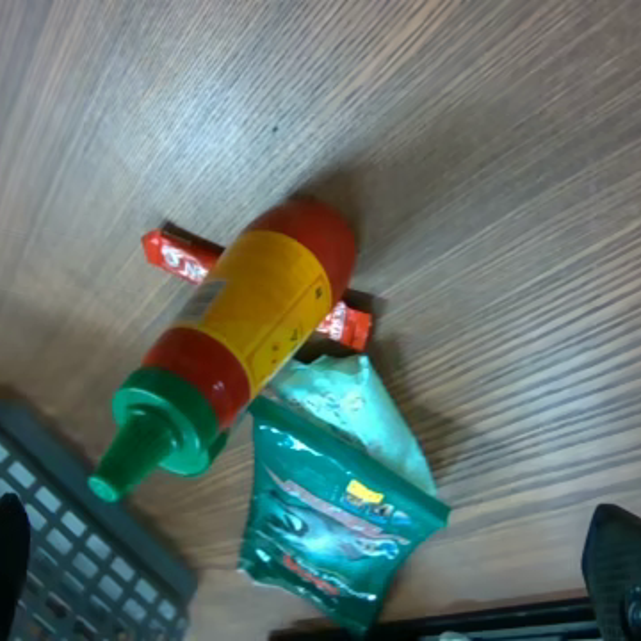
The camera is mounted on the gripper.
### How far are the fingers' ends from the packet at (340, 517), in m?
Approx. 0.309 m

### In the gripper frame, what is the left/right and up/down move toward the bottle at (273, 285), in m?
0.015 m left and 0.020 m down

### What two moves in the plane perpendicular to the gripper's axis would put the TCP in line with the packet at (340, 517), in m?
0.022 m right and 0.211 m down

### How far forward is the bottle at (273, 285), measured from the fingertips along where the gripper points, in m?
Approx. 0.163 m

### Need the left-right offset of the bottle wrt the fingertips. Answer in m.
0.015 m left

